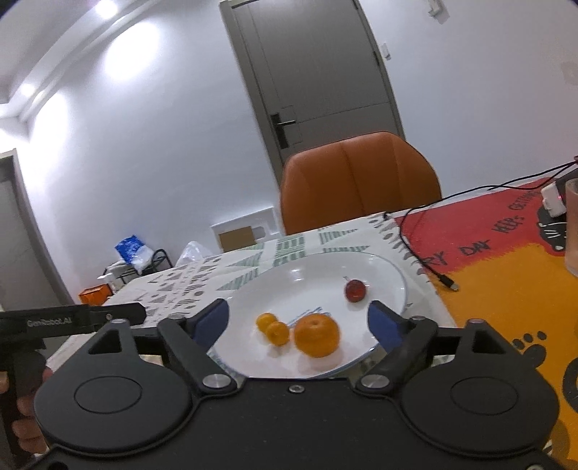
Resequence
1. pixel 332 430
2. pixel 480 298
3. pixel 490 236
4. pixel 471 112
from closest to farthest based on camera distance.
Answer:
pixel 332 430, pixel 480 298, pixel 490 236, pixel 471 112

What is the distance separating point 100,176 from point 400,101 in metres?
2.266

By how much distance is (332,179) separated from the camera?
2.557 feet

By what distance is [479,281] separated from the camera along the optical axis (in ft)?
0.842

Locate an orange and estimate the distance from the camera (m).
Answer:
[317,335], 0.222 m

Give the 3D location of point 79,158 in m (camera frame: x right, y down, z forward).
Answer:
(-1.841, -0.682, 1.656)

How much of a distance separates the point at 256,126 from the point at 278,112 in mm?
162

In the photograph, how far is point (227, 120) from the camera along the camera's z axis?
1589 mm

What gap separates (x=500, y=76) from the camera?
0.516 m

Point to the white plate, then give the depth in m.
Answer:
(311, 269), 0.350 m

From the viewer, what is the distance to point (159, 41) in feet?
4.487

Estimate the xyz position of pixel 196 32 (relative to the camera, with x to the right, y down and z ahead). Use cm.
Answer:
(-69.0, -142.0, 135.8)

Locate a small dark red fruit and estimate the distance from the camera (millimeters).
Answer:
[355, 290], 287 millimeters

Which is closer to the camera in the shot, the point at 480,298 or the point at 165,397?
the point at 165,397

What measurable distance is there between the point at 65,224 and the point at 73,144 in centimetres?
78.1

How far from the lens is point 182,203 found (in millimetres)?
1794

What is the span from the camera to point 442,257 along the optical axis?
331 millimetres

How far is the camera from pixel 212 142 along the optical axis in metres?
1.644

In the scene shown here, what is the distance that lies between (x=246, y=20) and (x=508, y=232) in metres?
1.880

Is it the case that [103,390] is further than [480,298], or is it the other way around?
[480,298]
